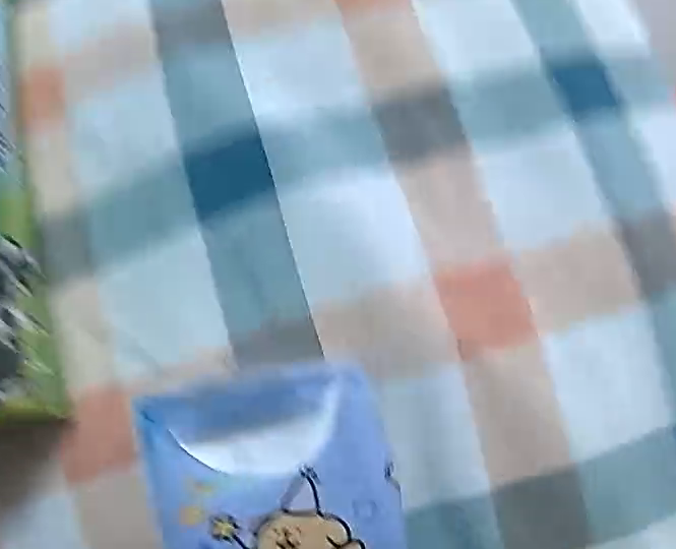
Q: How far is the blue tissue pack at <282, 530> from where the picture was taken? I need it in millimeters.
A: Approx. 168 mm.
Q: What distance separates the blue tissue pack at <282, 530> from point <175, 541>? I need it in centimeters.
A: Approx. 3.3 cm.
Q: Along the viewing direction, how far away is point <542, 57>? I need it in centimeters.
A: Approx. 23.5 cm.
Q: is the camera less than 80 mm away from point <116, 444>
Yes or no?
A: No.
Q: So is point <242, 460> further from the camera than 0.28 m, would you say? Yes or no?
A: No.
